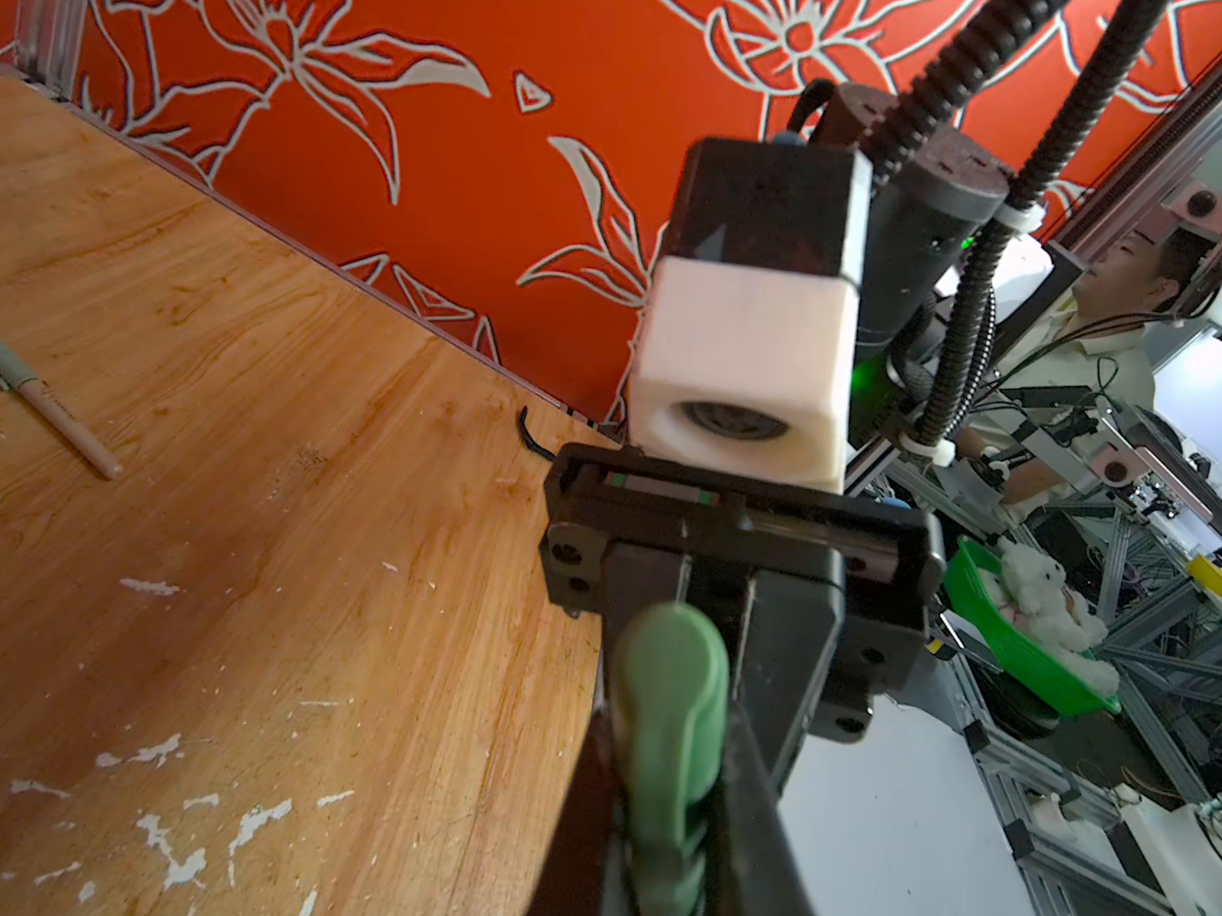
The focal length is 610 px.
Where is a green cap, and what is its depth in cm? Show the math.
Location: (669, 713)
Edges: (618, 771), (719, 771)
Span in pixels = 719 - 618 = 101 px
Actual span: about 1.2 cm
Distance = focal length * actual span / span in pixels = 610 * 1.2 / 101 = 7.2 cm
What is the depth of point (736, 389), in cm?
10.1
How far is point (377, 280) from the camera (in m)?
0.759
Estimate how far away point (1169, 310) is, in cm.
60.1
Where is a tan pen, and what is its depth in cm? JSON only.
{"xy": [47, 410], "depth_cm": 38.6}
